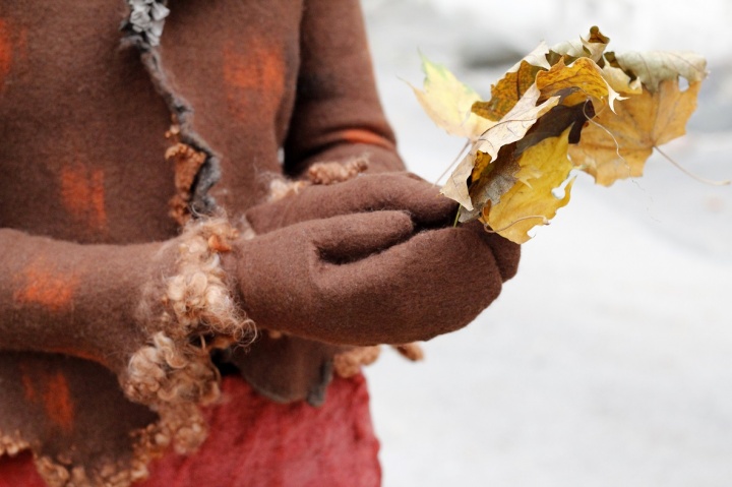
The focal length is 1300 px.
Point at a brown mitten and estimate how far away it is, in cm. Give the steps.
Location: (367, 263)
Endpoints: (225, 263), (515, 263)
Span in pixels = 515 - 225 = 290 px
True span ~ 18.8 cm
Depth = focal length * true span / span in pixels = 1300 * 18.8 / 290 = 84.3 cm
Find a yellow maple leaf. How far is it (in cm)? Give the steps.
Location: (633, 131)
Endpoints: (581, 168), (700, 83)
Span in pixels = sqrt((700 - 581)**2 + (168 - 83)**2) = 146 px
True span ~ 10.0 cm
Depth = focal length * true span / span in pixels = 1300 * 10.0 / 146 = 89.0 cm
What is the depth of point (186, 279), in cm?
87.0
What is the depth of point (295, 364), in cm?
100.5
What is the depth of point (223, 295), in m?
0.867
